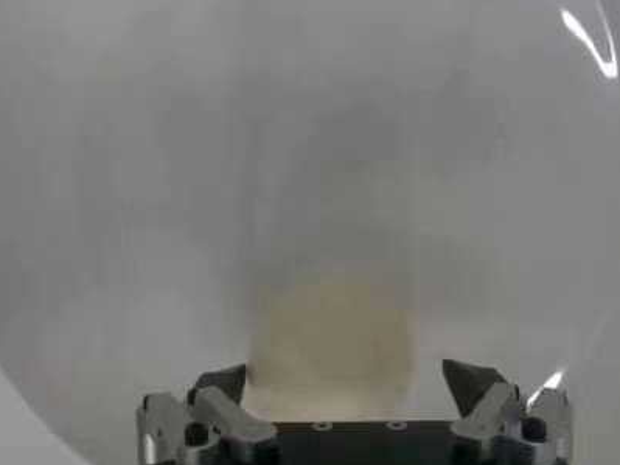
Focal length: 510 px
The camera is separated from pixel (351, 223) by 10in.
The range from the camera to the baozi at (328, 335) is 10in.
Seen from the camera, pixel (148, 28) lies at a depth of 8in.
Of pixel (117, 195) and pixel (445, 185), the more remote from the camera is pixel (445, 185).
